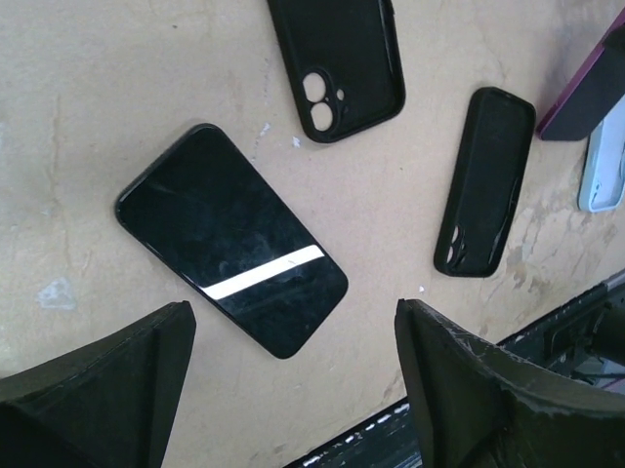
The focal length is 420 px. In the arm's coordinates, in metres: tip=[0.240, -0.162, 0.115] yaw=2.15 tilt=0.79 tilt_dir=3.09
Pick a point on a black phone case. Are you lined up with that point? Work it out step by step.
Black phone case: at (496, 136)
Going straight down, the gripper lands at: (209, 247)
Error right in the image ≈ 0.239 m
Error up in the image ≈ 0.064 m
Image right, in the arm's axes = (cos(yaw), sin(yaw)) = (cos(2.15), sin(2.15)) = (-0.547, 0.837)
Image up, in the arm's axes = (-sin(yaw), cos(yaw)) = (-0.837, -0.547)
Move = error right * image right + error up * image up = 0.239 * (-0.547, 0.837) + 0.064 * (-0.837, -0.547) = (-0.184, 0.165) m
New position = tip + move = (0.240, -0.162) + (-0.184, 0.165) = (0.056, 0.003) m
Distance to move = sqrt((-0.184)^2 + 0.165^2) = 0.247 m
Lined up (within 0.02 m)? 0.247 >= 0.02, so no
